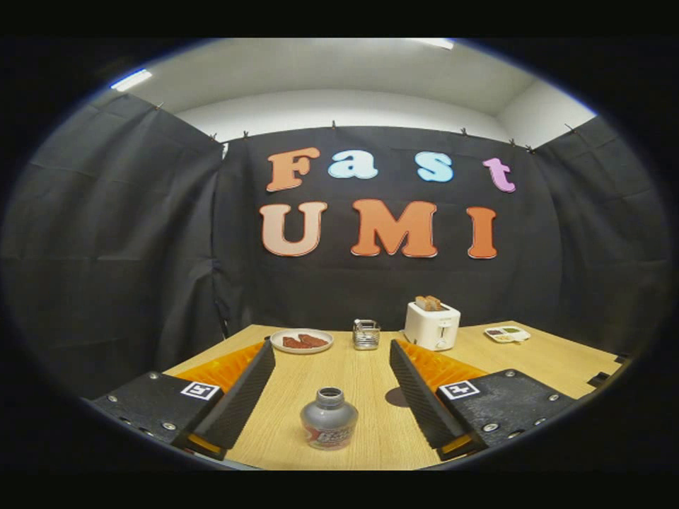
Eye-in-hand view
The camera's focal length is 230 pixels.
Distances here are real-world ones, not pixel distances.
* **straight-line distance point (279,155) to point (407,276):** 35.7 inches
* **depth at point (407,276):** 37.4 inches
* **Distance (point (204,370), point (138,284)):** 36.0 inches
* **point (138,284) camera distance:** 25.6 inches
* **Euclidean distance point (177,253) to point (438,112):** 69.4 inches
